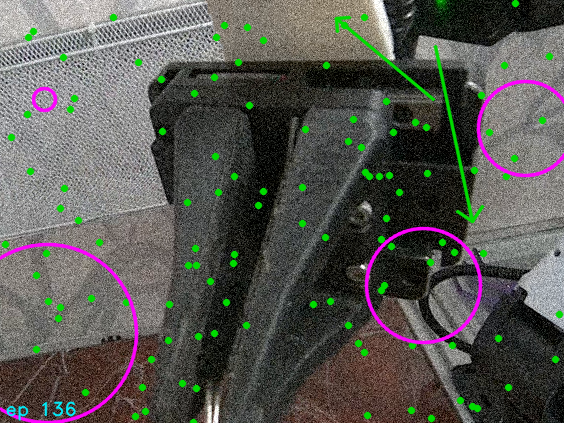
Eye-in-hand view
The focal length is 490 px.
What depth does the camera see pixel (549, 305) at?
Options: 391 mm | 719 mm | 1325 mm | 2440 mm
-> 391 mm
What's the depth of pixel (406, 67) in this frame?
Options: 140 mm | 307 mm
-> 140 mm
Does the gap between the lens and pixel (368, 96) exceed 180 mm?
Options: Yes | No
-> No
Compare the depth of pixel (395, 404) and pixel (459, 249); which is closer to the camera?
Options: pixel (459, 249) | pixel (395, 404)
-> pixel (459, 249)
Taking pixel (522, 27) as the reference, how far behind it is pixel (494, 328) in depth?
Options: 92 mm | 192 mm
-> 192 mm
